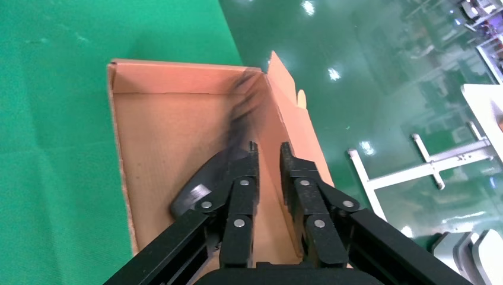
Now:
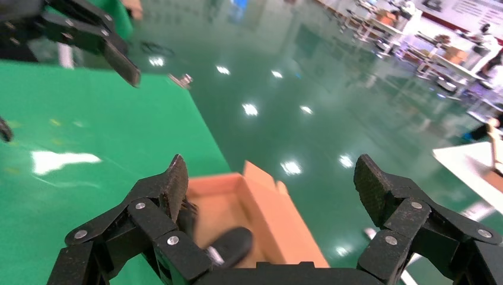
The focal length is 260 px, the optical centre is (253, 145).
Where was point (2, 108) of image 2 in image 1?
out of view
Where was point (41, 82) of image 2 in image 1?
out of view
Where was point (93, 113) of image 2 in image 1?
out of view
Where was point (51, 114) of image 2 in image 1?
out of view
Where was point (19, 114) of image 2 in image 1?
out of view
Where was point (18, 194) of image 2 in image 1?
out of view
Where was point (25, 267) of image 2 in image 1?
out of view
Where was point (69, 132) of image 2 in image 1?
out of view
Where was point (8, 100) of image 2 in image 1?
out of view
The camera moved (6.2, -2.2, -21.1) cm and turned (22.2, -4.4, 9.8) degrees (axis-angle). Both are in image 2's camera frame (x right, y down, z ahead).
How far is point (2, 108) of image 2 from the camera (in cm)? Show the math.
In image 1: out of view, so can't triangulate
Depth by eye: about 57.8 cm
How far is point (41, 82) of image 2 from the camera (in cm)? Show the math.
In image 1: out of view, so can't triangulate
Depth by eye: about 68.5 cm
